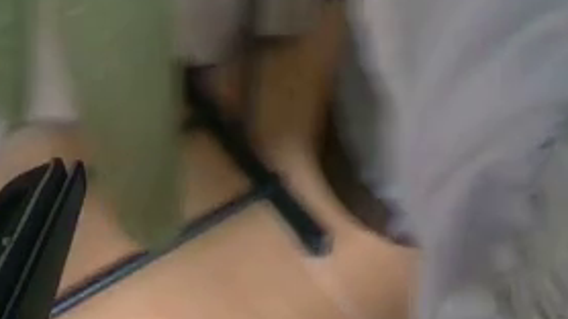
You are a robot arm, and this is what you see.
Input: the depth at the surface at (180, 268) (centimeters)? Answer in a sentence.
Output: The camera sees the surface at (180, 268) at a depth of 90.8 cm.
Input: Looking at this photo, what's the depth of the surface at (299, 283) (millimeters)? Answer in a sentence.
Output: From where the picture was taken, the surface at (299, 283) is about 905 mm away.
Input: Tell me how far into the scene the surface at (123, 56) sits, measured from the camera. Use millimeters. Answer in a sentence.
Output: The surface at (123, 56) lies at roughly 486 mm from the camera.
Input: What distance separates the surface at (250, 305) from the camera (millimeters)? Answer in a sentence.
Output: The estimated depth of the surface at (250, 305) from the camera is 883 mm.
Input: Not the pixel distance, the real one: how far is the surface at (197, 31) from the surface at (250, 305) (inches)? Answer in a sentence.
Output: The surface at (250, 305) lies at a distance from the surface at (197, 31) of about 16.6 in.
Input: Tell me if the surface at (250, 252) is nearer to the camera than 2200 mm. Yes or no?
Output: Yes.
